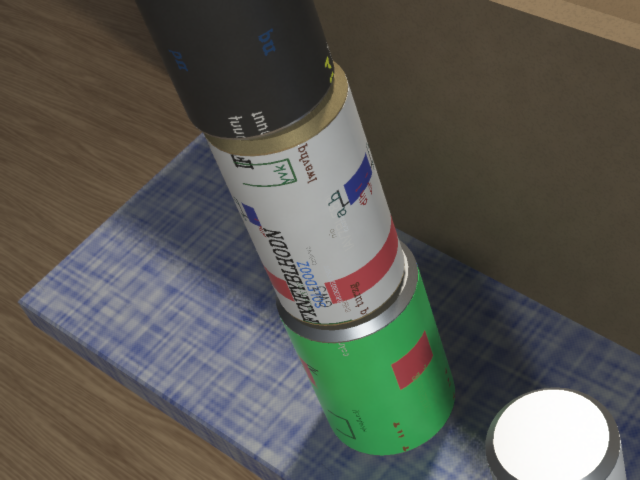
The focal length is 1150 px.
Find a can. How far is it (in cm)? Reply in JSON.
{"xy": [380, 371], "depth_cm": 57.2}
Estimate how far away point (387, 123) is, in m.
0.660
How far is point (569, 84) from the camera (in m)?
0.514
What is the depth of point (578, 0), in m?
0.852
